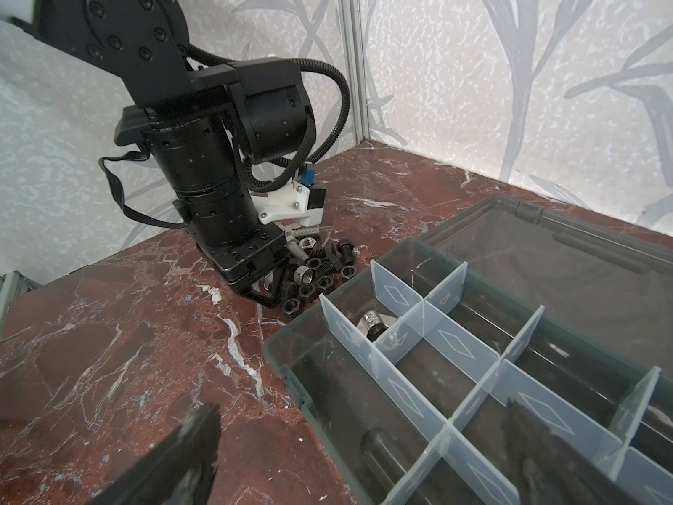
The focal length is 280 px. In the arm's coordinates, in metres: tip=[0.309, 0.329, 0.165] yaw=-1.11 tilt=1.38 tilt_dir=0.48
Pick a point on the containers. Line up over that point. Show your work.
Containers: at (441, 333)
Going straight down, the gripper lands: below the picture
Error right in the picture ~ 0.064 m
Error up in the picture ~ 0.116 m
Picture right, in the arm's axes = (cos(yaw), sin(yaw)) = (cos(-1.11), sin(-1.11)) = (0.445, -0.896)
Picture up, in the arm's axes = (-sin(yaw), cos(yaw)) = (0.896, 0.445)
Move = error right * picture right + error up * picture up = 0.064 * (0.445, -0.896) + 0.116 * (0.896, 0.445) = (0.132, -0.006) m
Target = tip + move = (0.309, 0.329) + (0.132, -0.006) = (0.441, 0.323) m
Length of the move = sqrt(0.132**2 + (-0.006)**2) = 0.132 m
Lined up already (within 0.02 m)? 0.132 >= 0.02, so no
